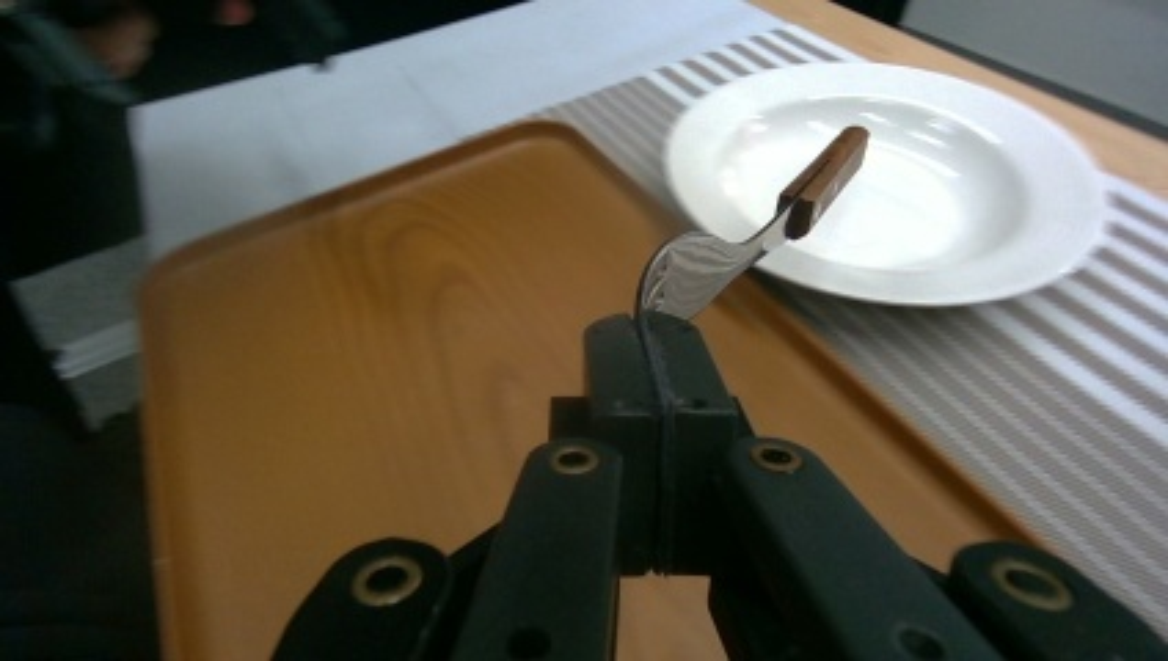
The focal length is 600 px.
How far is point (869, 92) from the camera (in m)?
0.36
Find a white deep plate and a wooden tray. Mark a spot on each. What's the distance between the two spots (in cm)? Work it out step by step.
White deep plate: at (965, 207), depth ~ 31.1 cm
Wooden tray: at (384, 342), depth ~ 28.8 cm
Offset in the image plane ~ 30.4 cm
Depth offset = 31.1 - 28.8 = 2.3 cm
Total distance = sqrt(offset in the image plane**2 + depth offset**2) = sqrt(30.4**2 + 2.3**2) = 30.5 cm
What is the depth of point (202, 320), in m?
0.31
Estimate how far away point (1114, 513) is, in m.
0.22
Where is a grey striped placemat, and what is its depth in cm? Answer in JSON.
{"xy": [1017, 384], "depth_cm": 25.3}
